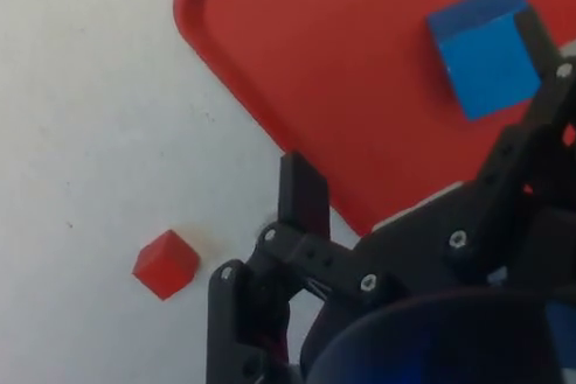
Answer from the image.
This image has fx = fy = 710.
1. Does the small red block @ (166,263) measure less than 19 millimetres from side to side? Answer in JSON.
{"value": false}
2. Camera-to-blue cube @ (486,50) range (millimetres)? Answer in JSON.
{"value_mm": 370}
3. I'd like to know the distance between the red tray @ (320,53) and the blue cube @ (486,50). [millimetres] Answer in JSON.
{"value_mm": 100}
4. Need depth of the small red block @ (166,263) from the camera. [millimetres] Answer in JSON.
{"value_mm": 465}
